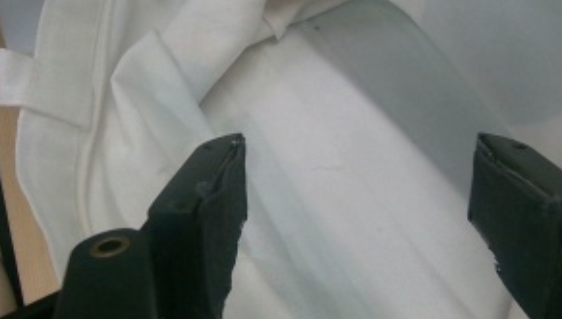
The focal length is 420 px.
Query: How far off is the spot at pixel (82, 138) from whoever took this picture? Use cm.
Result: 19.8 cm.
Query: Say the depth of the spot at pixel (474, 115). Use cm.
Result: 20.6 cm.
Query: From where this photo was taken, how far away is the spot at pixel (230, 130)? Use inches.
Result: 9.5 in.
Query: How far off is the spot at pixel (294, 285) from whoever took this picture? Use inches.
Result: 7.3 in.
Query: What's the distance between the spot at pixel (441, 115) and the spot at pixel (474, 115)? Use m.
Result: 0.017 m.
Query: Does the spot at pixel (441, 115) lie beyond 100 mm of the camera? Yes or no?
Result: Yes.
